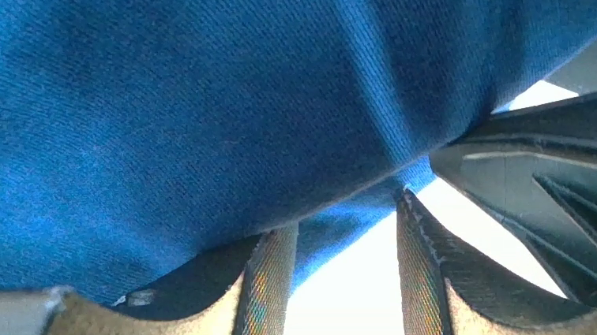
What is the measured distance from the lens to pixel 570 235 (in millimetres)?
94

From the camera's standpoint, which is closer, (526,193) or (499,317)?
(499,317)

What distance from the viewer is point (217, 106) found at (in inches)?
3.41

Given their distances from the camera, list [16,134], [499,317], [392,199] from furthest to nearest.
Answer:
[392,199]
[16,134]
[499,317]

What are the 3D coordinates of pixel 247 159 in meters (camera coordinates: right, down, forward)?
(-0.009, -0.002, 0.094)

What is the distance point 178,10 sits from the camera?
0.077 meters

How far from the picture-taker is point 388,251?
181 mm

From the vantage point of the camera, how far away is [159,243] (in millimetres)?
102

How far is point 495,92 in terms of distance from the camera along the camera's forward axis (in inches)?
3.78

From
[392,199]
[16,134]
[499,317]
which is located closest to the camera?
[499,317]

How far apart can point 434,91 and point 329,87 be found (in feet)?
0.064

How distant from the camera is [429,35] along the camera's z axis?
83mm

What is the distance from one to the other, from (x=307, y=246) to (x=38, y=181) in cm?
6.4

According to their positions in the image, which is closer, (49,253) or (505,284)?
(505,284)

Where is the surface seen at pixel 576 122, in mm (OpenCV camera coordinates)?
(44, -7, 77)

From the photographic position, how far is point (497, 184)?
102 mm

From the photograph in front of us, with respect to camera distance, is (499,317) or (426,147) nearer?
(499,317)

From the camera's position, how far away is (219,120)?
0.289 ft

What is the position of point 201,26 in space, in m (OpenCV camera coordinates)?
(-0.015, -0.022, 0.079)

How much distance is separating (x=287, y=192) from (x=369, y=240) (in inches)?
3.28

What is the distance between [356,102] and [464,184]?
0.124 feet

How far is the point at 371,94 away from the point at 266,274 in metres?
0.038
